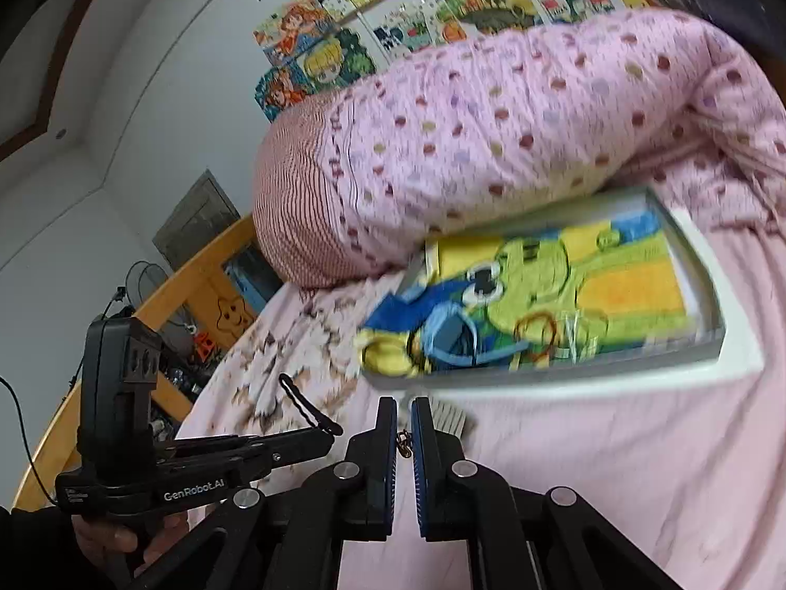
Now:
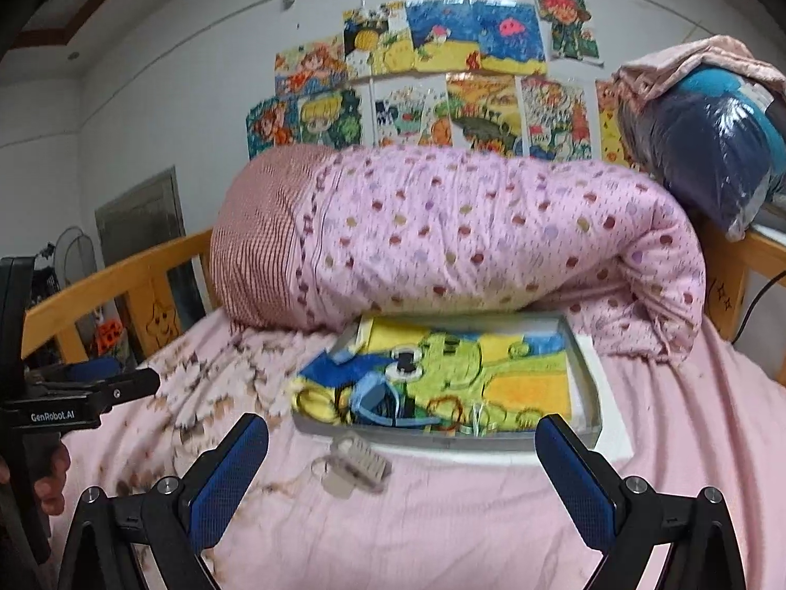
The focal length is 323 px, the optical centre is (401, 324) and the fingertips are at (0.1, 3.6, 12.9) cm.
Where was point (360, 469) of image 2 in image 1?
[436, 430]
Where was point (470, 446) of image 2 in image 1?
[568, 376]
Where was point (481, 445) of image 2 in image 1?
[580, 373]
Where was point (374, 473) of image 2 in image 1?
[452, 432]
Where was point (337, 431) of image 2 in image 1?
[411, 384]
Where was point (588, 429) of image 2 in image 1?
[709, 334]
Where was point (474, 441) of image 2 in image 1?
[570, 370]
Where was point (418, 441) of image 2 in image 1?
[505, 379]
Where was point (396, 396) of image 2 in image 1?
[472, 327]
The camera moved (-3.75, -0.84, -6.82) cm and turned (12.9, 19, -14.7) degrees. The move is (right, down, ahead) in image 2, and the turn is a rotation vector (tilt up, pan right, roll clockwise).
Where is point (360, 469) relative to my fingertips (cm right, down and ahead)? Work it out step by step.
Same point in image 1: (436, 430)
Lens distortion: small
Corrected for the turn = (436, 430) rotated by (-12.9, -19, 14.7) degrees = (283, 516)
Disparity in x = 283 - 360 = -77 px
Pixels from centre = 283 - 401 = -118 px
Depth = (focal length × move right - pixels from centre × move ahead) / disparity = (323 × (-3.75) - (-118) × (-6.82)) / (-77) = (-1211.25 - 804.76) / (-77) = -2016.01 / (-77) = 26.2 cm
Right of the camera ≈ -3.6 cm
Down from the camera ≈ 12.8 cm
From the fingertips = (right, down, depth) - fingertips = (-3.6, 12.8, 26.2) - (0.1, 3.6, 12.9) = (-3.7, 9.2, 13.3) cm
Between the fingers? no
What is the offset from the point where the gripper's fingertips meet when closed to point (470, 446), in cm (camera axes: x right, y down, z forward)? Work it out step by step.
Same point in image 1: (568, 376)
Lens distortion: too large to triangulate
Estimated depth ≈ 30.3 cm
Right of the camera ≈ 6.9 cm
Down from the camera ≈ 12.3 cm
From the fingertips = (right, down, depth) - fingertips = (6.9, 12.3, 30.3) - (0.1, 3.6, 12.9) = (6.8, 8.7, 17.4) cm
Between the fingers? no
